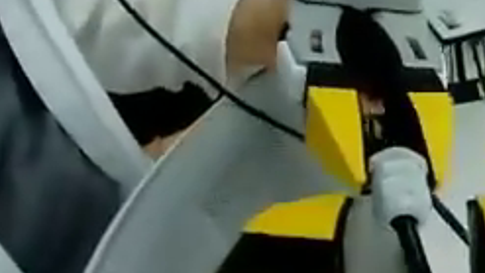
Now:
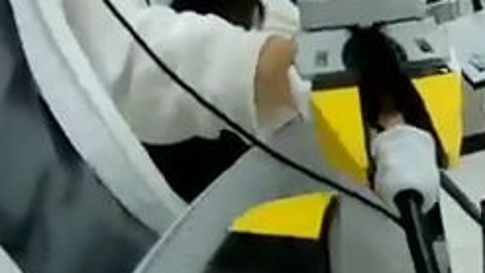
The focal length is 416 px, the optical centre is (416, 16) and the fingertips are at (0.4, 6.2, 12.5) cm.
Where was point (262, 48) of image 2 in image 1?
[237, 2]
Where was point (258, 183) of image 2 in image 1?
[228, 139]
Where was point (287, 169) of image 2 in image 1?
[254, 120]
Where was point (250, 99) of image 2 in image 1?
[221, 50]
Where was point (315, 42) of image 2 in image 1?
[307, 17]
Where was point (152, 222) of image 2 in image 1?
[114, 172]
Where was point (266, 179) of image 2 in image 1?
[236, 136]
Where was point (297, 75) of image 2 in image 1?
[290, 55]
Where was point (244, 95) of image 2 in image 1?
[216, 47]
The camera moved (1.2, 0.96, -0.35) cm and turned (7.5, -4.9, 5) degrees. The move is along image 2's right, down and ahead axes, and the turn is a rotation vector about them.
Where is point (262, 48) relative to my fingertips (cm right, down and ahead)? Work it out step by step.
Match in image 1: (237, 2)
Lens distortion: too large to triangulate
Depth ≈ 33.1 cm
Right of the camera ≈ -12.9 cm
Down from the camera ≈ 2.7 cm
Offset = (right, down, depth) − fingertips = (-12.9, 2.7, 33.1) − (0.4, 6.2, 12.5) = (-13.3, -3.5, 20.6) cm
If I closed now, would that point be between the fingertips? no
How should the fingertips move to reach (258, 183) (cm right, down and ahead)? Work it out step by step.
Match in image 1: (228, 139)
Lens distortion: too large to triangulate
Depth ≈ 27.4 cm
Right of the camera ≈ -11.7 cm
Down from the camera ≈ 12.4 cm
Offset = (right, down, depth) − fingertips = (-11.7, 12.4, 27.4) − (0.4, 6.2, 12.5) = (-12.1, 6.2, 14.9) cm
If I closed now, would that point be between the fingertips? no
